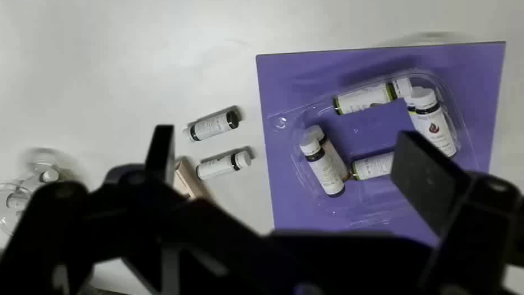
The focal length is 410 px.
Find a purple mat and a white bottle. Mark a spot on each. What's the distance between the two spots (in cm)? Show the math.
Purple mat: pixel (293, 84), depth ≈ 50.6 cm
White bottle: pixel (219, 165), depth ≈ 56.5 cm
Offset across the image ≈ 14.3 cm
Depth offset = 56.5 - 50.6 = 5.9 cm
Total distance = √(offset across the image² + depth offset²) = √(14.3² + 5.9²) = 15.5 cm
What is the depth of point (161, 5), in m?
0.514
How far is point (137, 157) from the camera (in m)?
0.628
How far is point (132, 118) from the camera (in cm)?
60.0
